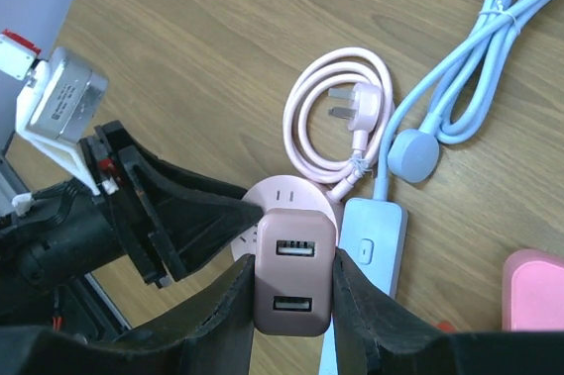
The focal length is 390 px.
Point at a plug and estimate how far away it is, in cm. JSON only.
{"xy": [367, 95], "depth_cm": 28.5}
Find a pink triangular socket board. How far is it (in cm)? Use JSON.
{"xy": [551, 293], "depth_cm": 21.3}
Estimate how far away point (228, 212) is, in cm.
29.5
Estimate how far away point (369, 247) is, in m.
0.281
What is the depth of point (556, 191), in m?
0.255
